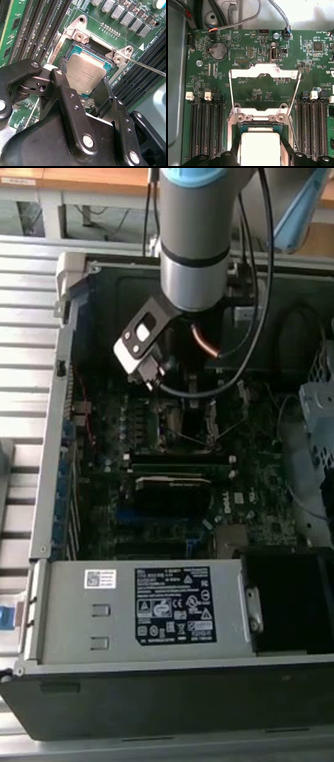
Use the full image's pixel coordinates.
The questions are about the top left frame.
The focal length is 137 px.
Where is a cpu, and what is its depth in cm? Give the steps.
Position in the image: (86, 71)
Endpoints: (67, 62), (100, 81)
Apparent size = sqrt((100 - 67)**2 + (81 - 62)**2) = 38 px
Physical size ~ 4.2 cm
Depth = focal length * physical size / apparent size = 137 * 4.2 / 38 = 15.1 cm
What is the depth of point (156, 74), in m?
0.152
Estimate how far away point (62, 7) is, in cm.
11.8
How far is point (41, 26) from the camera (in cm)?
12.7
